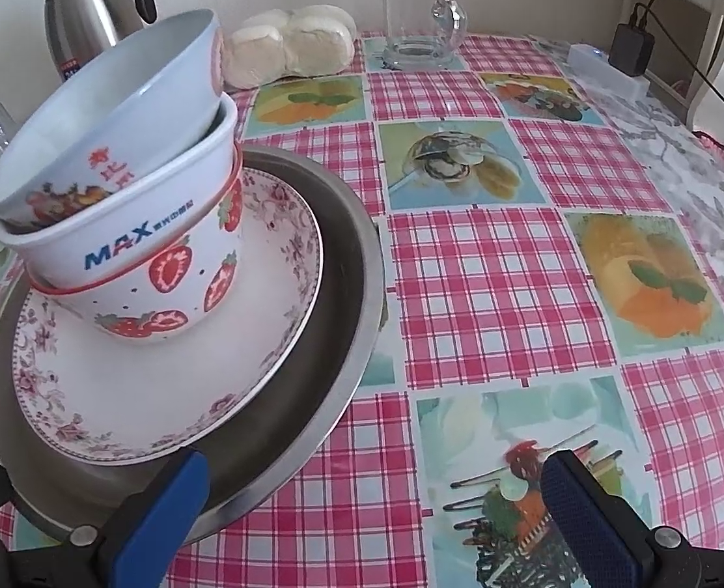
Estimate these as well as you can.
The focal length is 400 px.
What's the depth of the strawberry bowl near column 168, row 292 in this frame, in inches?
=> 5.7 in
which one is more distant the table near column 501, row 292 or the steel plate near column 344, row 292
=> the table
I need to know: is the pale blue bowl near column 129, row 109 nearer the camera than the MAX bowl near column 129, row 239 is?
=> yes
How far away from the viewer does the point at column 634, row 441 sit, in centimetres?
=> 16.1 cm
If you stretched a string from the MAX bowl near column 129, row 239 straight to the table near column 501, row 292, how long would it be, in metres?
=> 0.192 m
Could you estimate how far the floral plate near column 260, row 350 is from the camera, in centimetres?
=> 16.9 cm
